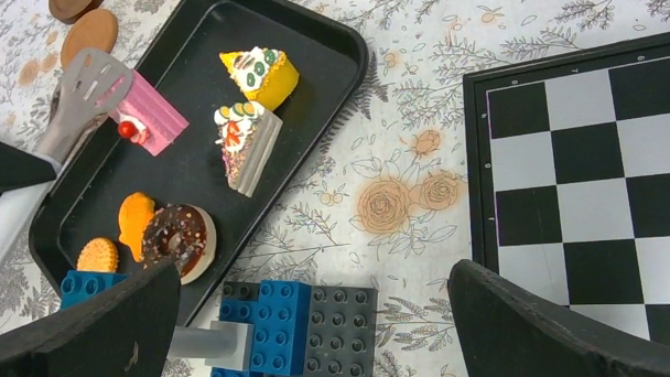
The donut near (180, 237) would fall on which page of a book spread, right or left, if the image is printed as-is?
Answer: left
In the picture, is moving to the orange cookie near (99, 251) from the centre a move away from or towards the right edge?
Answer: away from
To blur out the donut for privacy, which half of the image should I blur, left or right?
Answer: left
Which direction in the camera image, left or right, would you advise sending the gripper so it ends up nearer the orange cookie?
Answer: left
